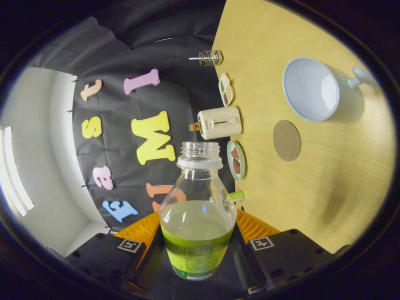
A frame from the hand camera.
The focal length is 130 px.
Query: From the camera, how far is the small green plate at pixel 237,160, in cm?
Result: Roughly 63.8 centimetres
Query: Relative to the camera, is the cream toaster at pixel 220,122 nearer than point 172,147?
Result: Yes
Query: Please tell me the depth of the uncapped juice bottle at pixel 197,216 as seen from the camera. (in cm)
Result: Roughly 8.7 centimetres
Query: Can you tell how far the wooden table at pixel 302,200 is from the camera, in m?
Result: Roughly 0.236 metres
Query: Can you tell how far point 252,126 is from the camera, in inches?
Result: Roughly 20.1 inches
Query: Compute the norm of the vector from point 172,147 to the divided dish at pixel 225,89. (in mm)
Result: Roughly 514 millimetres
